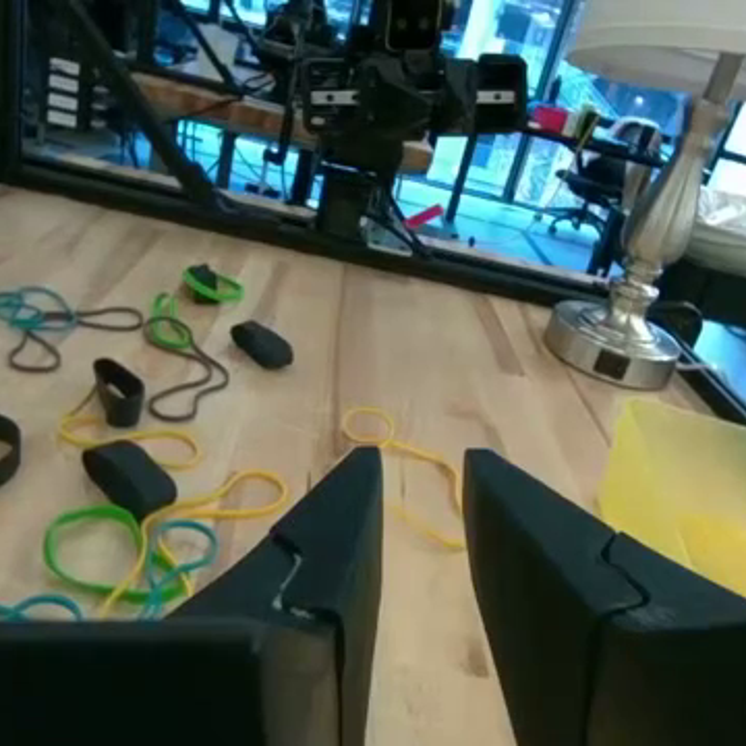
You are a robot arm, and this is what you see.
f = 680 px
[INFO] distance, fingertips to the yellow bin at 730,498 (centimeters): 39.9
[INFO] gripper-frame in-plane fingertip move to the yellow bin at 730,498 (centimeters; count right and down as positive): 22.1, 17.5
